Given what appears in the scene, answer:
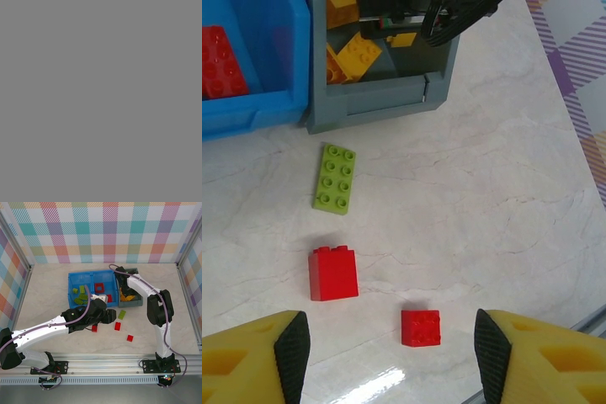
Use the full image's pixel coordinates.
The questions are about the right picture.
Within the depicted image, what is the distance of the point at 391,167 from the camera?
0.354 meters

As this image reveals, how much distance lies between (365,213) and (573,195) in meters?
0.346

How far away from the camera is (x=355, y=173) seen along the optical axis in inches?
13.00

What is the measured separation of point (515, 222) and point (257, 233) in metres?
0.308

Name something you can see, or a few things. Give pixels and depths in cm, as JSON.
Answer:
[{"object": "green brick", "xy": [335, 177], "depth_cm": 30.8}, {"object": "small red brick", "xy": [421, 328], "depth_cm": 30.4}]

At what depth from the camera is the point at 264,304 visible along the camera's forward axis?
0.260 metres

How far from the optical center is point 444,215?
373 mm

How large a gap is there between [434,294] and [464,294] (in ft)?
0.131

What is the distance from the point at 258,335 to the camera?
2.86 inches

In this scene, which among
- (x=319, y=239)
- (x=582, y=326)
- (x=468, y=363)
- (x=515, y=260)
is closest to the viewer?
(x=319, y=239)

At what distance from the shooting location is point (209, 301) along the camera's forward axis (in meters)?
0.241

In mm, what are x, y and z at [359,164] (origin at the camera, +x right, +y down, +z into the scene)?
(-45, -38, 335)

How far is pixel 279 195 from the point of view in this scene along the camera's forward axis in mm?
286

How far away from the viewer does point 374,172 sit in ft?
1.121

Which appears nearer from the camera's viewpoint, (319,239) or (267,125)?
(267,125)

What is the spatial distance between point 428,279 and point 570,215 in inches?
10.57

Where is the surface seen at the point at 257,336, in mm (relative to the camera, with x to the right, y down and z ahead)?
(-33, 30, 72)

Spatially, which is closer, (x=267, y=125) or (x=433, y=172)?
(x=267, y=125)
